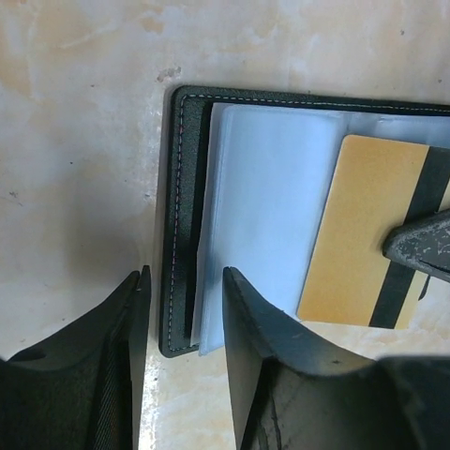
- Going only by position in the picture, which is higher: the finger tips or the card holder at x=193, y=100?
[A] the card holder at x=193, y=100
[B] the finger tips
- [A] the card holder at x=193, y=100
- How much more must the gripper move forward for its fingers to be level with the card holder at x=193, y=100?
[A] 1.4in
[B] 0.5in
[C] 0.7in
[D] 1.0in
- [A] 1.4in
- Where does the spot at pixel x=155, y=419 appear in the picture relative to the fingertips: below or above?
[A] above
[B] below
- [B] below
